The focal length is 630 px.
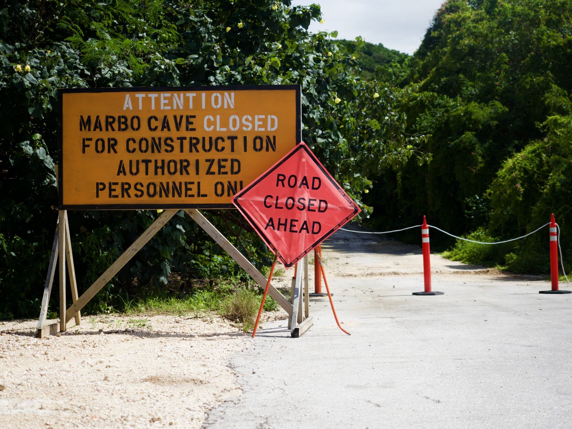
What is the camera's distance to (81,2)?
939 cm

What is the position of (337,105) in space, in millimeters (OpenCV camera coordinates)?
(883, -1853, 10703)

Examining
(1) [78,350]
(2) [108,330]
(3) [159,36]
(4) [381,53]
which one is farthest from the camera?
(4) [381,53]

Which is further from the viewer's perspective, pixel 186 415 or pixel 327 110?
pixel 327 110

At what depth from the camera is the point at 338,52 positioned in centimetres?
1103

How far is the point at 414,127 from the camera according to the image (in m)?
26.1

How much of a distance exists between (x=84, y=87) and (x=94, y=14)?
5.24 feet

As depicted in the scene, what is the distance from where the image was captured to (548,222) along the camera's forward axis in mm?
15070

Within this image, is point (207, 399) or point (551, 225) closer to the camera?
point (207, 399)

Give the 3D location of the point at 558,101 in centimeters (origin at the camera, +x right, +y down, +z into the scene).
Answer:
(852, -353, 1962)

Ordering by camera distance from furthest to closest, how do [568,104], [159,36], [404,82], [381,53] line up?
[381,53], [404,82], [568,104], [159,36]

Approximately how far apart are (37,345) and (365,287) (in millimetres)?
7444

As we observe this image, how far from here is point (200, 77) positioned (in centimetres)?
912

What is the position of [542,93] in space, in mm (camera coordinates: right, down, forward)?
(8680, -4093, 21219)

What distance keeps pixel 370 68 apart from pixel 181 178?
198ft

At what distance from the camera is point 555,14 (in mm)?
22531

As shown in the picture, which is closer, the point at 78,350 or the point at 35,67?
the point at 78,350

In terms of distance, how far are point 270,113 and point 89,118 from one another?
214 centimetres

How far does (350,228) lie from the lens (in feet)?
132

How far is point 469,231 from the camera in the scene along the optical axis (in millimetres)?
24031

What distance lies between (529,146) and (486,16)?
58.8ft

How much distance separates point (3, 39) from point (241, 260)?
16.3 feet

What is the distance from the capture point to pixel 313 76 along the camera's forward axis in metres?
9.86
